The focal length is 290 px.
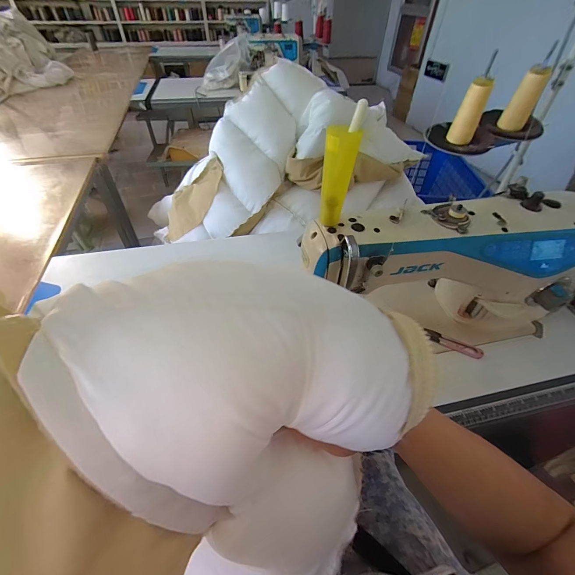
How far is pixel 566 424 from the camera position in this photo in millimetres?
641

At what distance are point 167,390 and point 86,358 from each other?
0.107 feet

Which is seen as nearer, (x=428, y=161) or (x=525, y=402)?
(x=525, y=402)

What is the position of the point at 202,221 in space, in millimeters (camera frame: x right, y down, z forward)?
(-223, -172, 766)

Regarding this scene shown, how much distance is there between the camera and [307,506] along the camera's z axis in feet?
0.59

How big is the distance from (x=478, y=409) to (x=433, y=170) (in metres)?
1.87

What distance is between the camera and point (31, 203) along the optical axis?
4.837ft

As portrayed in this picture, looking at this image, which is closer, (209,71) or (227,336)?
(227,336)

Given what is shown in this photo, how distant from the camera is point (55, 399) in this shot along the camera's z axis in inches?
3.87

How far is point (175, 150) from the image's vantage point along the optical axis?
156.1 cm

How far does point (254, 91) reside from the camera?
701 millimetres

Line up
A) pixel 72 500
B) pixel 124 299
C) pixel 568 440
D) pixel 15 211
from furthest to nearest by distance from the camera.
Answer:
1. pixel 15 211
2. pixel 568 440
3. pixel 124 299
4. pixel 72 500

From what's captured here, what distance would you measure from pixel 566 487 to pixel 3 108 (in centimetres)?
247.4

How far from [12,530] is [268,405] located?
8.9cm

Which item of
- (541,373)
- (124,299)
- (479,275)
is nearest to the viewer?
(124,299)

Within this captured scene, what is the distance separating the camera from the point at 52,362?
0.10 metres

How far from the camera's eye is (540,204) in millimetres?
420

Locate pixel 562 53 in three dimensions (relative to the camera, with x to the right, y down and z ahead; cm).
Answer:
(53.8, -45.9, 57.3)

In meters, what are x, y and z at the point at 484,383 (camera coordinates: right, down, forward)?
(0.325, 0.158, 0.483)

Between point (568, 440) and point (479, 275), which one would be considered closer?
point (479, 275)

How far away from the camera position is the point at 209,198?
752 millimetres

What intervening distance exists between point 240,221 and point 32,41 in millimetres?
2016

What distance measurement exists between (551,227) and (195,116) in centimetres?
192.3
